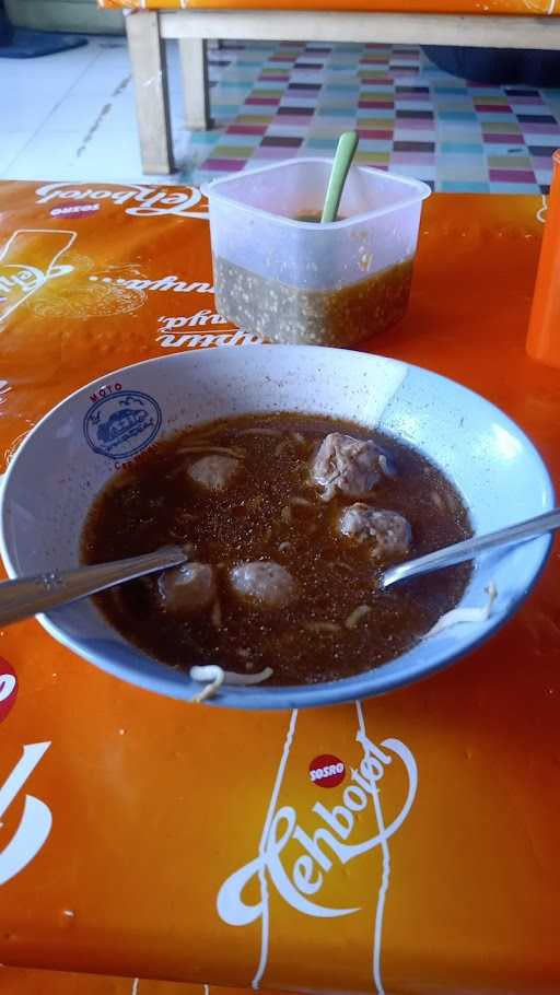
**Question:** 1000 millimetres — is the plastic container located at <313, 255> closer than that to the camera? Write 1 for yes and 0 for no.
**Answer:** 1

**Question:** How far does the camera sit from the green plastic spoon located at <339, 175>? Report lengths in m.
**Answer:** Approx. 0.620 metres

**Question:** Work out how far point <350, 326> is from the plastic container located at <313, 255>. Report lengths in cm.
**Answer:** Approx. 4.6 centimetres

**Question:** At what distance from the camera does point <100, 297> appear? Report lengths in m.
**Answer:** Approx. 0.674 metres

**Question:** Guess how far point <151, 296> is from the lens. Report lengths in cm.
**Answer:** Approx. 67.4 centimetres

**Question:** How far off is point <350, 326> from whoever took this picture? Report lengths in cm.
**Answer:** Approx. 62.0 centimetres

